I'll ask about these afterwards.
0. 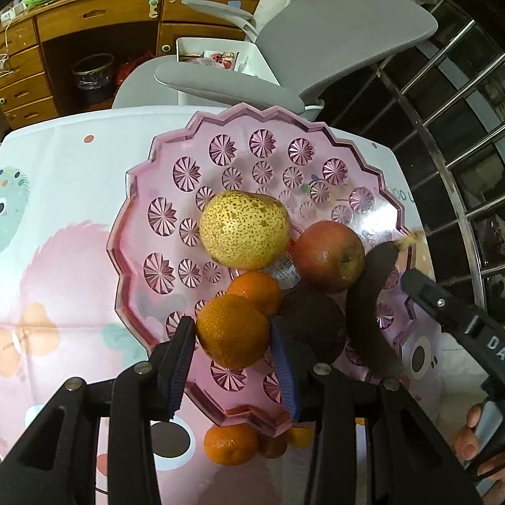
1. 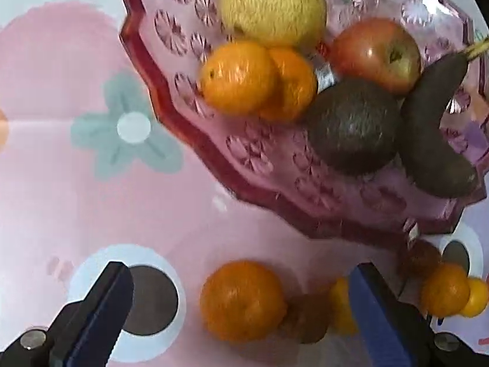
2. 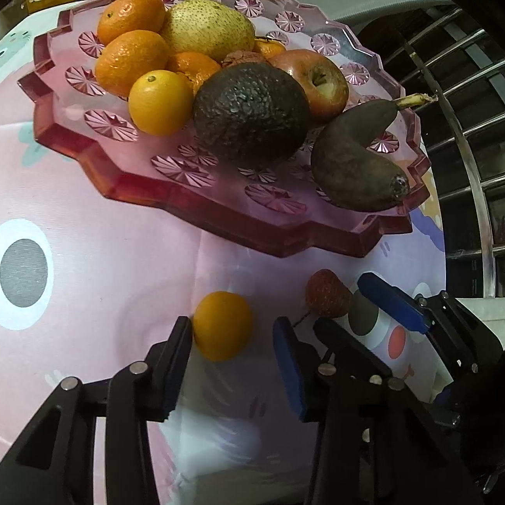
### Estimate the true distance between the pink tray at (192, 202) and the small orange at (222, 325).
6 centimeters

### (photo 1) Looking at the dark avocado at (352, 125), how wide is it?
5 centimeters

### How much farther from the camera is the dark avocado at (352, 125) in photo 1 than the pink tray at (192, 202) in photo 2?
11 centimeters

